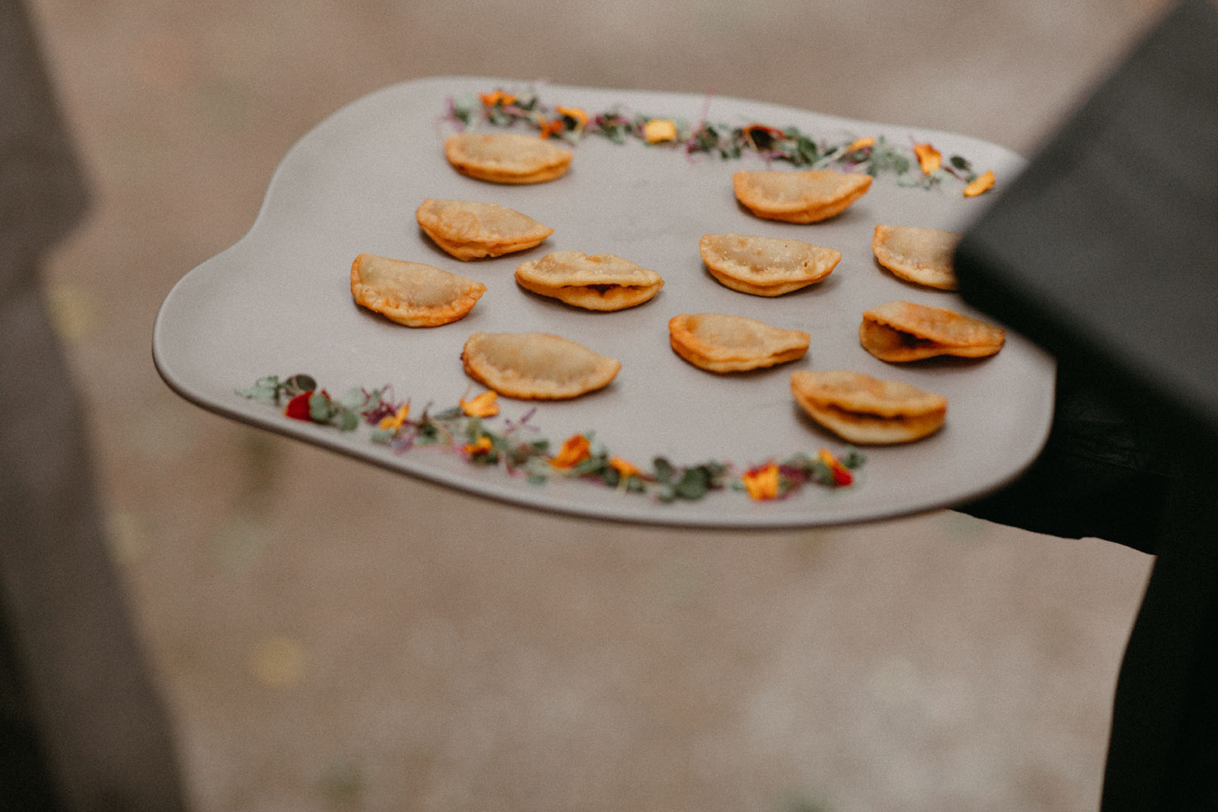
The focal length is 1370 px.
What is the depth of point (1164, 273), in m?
0.446
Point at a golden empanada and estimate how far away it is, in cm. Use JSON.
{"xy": [536, 365], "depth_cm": 60.3}
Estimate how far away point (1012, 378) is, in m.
0.595
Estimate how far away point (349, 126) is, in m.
0.740
